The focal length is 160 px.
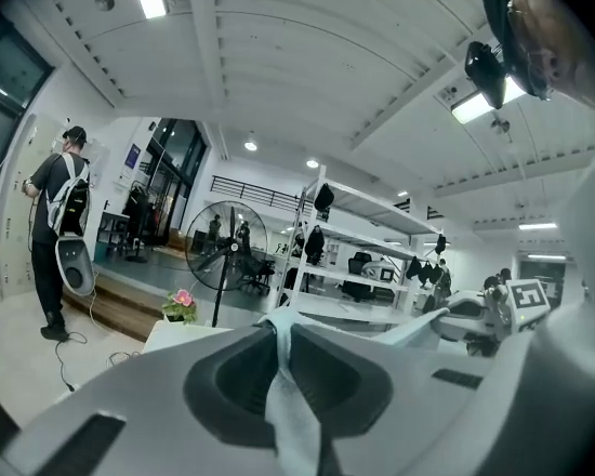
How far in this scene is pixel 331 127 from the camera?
2.034 m

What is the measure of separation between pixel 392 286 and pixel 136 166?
15.699 feet

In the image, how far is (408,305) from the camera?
7.529 feet

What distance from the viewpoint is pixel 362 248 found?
2.251m

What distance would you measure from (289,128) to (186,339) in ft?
7.991

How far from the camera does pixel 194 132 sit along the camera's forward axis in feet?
15.285

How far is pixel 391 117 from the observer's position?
1432mm

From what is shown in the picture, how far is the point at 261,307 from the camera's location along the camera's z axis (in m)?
2.096

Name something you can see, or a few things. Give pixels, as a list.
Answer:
- towel (291, 406)

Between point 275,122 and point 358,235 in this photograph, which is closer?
point 358,235

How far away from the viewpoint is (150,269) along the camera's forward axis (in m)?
2.027

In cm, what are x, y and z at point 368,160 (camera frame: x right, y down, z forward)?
(109.9, -118.9, 232.5)

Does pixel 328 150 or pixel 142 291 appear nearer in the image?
pixel 142 291

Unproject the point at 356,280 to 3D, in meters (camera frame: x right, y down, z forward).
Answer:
(0.589, 0.419, 1.556)

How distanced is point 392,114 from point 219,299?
2.583m

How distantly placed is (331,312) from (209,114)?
9.370 feet

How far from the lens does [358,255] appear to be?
315.0 centimetres

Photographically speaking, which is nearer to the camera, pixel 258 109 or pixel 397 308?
pixel 258 109
